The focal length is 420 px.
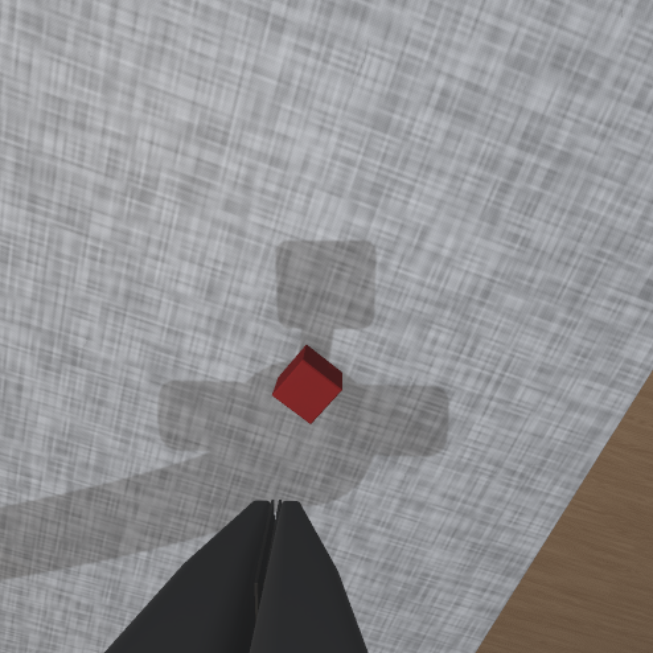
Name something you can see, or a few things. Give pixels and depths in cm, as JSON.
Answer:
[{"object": "block", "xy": [308, 385], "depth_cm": 18.6}]

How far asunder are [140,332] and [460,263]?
0.154m

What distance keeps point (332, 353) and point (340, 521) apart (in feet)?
0.326

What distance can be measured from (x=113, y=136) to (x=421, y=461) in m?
0.210

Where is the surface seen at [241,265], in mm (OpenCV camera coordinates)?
(-39, -28, 195)

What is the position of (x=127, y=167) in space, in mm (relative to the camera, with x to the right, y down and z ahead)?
(-85, -68, 184)

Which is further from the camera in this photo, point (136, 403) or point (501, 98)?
point (136, 403)

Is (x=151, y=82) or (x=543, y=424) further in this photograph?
(x=543, y=424)

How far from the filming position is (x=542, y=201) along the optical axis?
18.4 cm

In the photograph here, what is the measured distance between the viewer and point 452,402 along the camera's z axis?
0.691ft

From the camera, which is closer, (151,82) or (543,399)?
(151,82)

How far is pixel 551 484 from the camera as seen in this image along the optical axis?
0.222 m

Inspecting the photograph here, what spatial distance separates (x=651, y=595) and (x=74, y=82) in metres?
2.021

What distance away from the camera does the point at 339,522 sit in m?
0.233

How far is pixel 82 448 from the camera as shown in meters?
0.224

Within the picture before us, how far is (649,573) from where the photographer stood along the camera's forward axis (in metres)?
1.396

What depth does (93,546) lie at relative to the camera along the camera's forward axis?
0.793ft

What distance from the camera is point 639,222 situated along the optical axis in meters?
0.185
